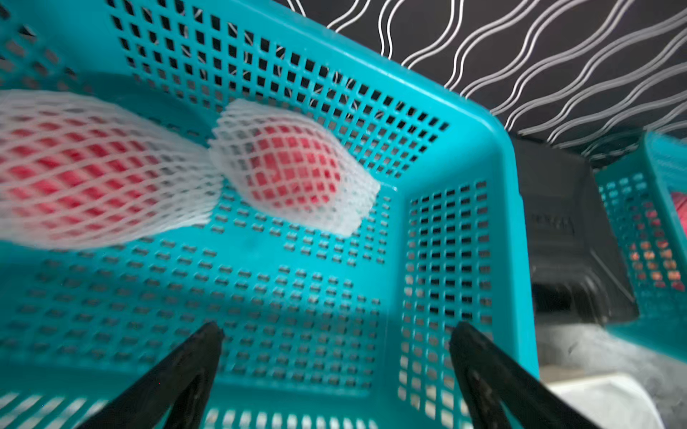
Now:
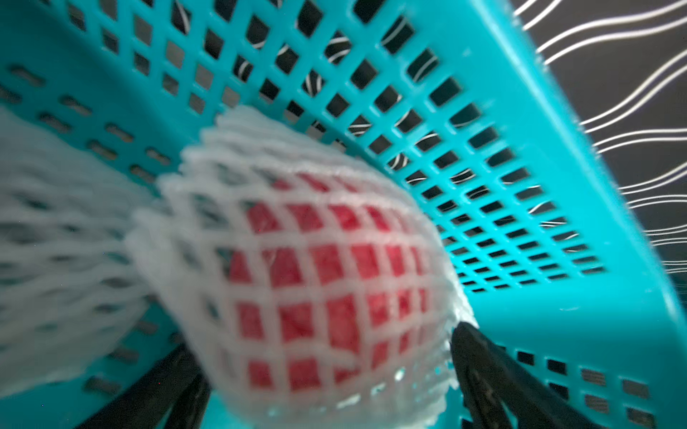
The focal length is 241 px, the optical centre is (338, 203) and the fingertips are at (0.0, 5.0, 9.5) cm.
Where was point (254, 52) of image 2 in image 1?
[234, 77]
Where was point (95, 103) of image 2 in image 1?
[180, 123]
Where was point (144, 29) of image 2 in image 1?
[191, 84]
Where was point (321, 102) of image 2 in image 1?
[267, 87]
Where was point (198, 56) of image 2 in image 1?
[214, 87]
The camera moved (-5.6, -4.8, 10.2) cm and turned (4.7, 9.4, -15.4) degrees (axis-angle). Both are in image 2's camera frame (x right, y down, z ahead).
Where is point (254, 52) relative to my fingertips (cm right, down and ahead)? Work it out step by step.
Match in image 1: (234, 77)
Lens distortion: small, but non-square pixels can throw off triangulation
Depth ≈ 8.1 cm
Right of the camera ≈ -2.8 cm
Down from the camera ≈ -4.7 cm
From the fingertips = (right, down, depth) − fingertips = (-2.8, -4.7, 8.1) − (0.0, 5.0, 9.5) = (-2.8, -9.7, -1.4) cm
Is that point where the fingertips would close? no
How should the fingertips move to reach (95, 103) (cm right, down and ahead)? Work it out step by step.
Match in image 1: (180, 123)
Lens distortion: small
Without the rotation = (180, 123) rotated by (-4.7, -9.4, 15.4) degrees = (152, 88)
Shift in x = 152 − 95 = 57 px
Pixels from centre = 152 − 338 = -186 px
Depth = (focal length × move right − pixels from centre × move ahead) ÷ shift = (241 × (-5.6) − (-186) × 10.2) ÷ 57 = (-1349.6 − (-1897.2)) ÷ 57 = 547.6 ÷ 57 = 9.6 cm
Right of the camera ≈ -9.7 cm
Down from the camera ≈ -3.8 cm
From the fingertips = (right, down, depth) − fingertips = (-9.7, -3.8, 9.6) − (0.0, 5.0, 9.5) = (-9.7, -8.8, 0.1) cm
Is that point where the fingertips would close? no
